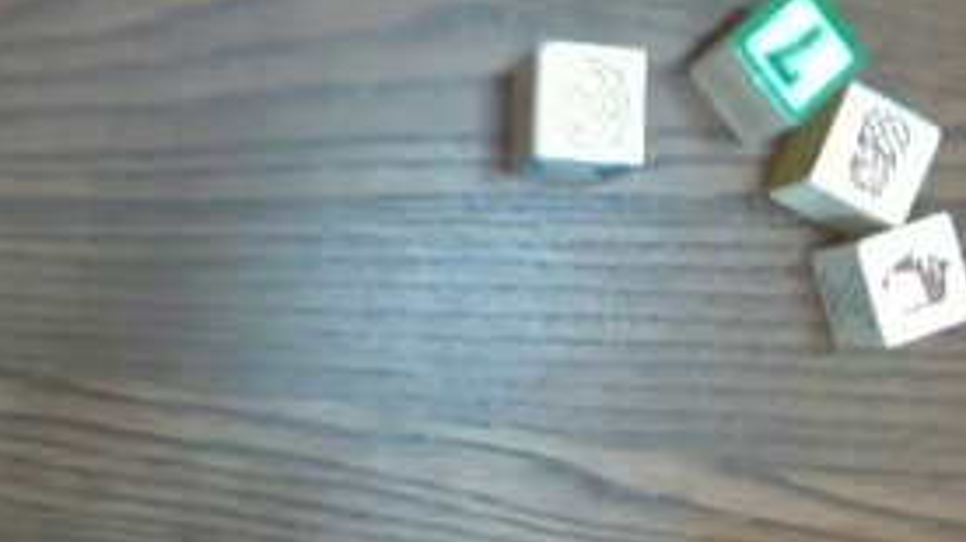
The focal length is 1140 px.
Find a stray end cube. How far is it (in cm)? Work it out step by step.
Location: (897, 284)
Edges: (822, 310), (965, 264)
Apparent span = sqrt((965 - 822)^2 + (310 - 264)^2) = 150 px
True span ≈ 4.0 cm
Depth = focal length * true span / apparent span = 1140 * 4.0 / 150 = 30.4 cm
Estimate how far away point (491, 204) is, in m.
0.324
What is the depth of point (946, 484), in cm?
35.3
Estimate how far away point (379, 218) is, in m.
0.319
